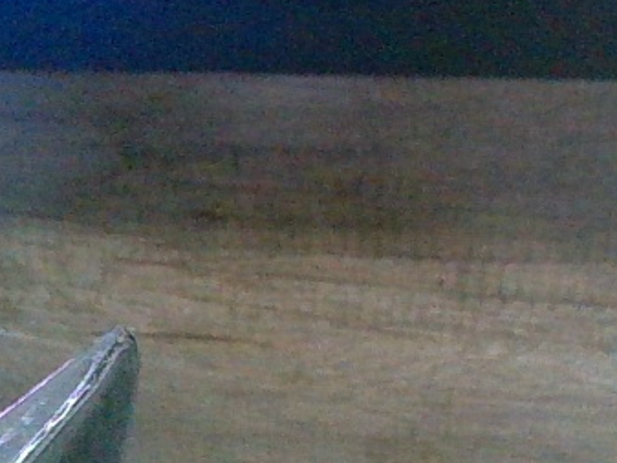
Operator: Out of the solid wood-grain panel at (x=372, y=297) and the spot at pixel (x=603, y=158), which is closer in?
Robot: the spot at pixel (x=603, y=158)
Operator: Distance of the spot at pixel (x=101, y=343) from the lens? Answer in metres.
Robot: 0.096 metres
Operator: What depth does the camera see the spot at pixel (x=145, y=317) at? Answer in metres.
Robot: 0.288 metres
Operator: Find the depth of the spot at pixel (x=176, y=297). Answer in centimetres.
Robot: 28.1 centimetres
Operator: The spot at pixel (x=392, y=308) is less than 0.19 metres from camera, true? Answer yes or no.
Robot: no
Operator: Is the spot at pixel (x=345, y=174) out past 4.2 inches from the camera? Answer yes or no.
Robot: yes
